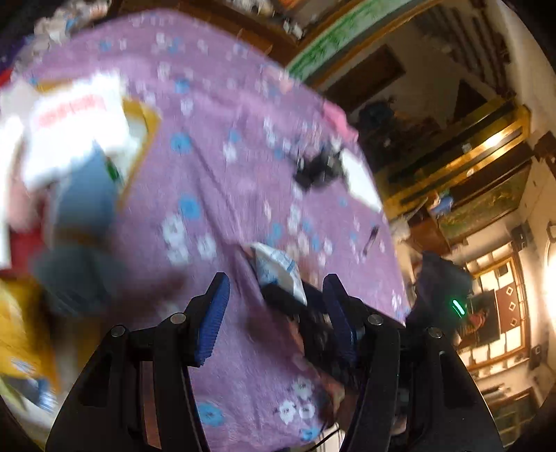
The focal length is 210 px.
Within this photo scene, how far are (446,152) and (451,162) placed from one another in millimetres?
123

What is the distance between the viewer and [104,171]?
90 mm

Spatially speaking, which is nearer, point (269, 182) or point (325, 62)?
point (269, 182)

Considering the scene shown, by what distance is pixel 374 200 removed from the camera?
0.55 meters

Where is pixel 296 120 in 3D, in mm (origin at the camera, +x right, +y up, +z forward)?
(46, 234, 424)

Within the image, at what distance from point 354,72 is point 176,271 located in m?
4.48

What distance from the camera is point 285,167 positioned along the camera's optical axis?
0.33 meters

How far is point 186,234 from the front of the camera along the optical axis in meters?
0.18

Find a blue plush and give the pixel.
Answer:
(87,198)

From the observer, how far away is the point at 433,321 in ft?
0.30

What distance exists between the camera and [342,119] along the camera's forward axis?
0.64 meters

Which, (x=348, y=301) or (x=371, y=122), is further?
(x=371, y=122)

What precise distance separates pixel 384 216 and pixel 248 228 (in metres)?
0.49

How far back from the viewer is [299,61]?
3.482 feet

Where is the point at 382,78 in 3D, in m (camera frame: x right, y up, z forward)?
(2.059, 2.875, 3.005)

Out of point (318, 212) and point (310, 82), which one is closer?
point (318, 212)

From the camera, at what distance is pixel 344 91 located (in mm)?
3458

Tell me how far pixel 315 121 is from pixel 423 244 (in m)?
3.36
